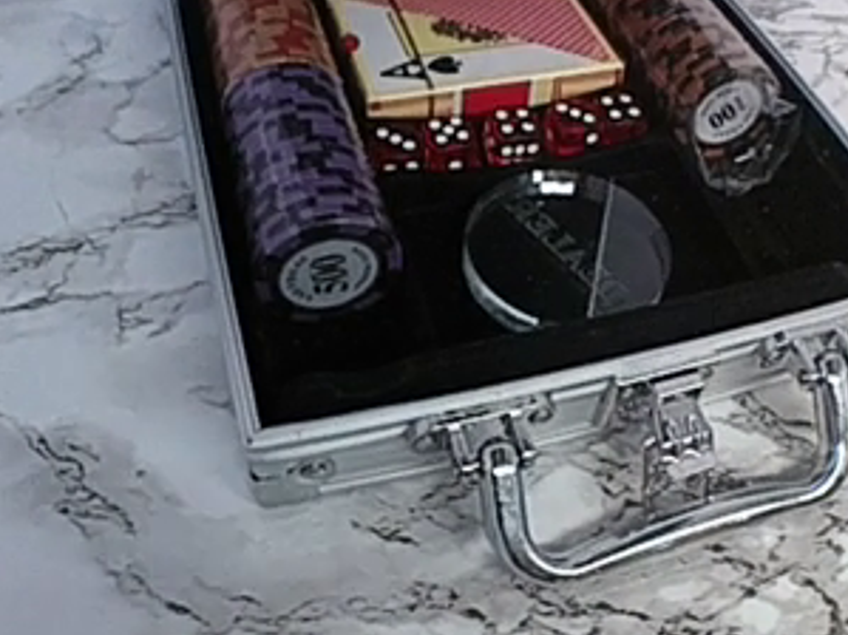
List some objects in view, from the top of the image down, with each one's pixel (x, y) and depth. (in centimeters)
red die: [574, 128]; 29.8 cm
red die: [511, 137]; 29.6 cm
red die: [449, 143]; 29.4 cm
red die: [392, 145]; 29.3 cm
purple poker chip: [319, 225]; 24.1 cm

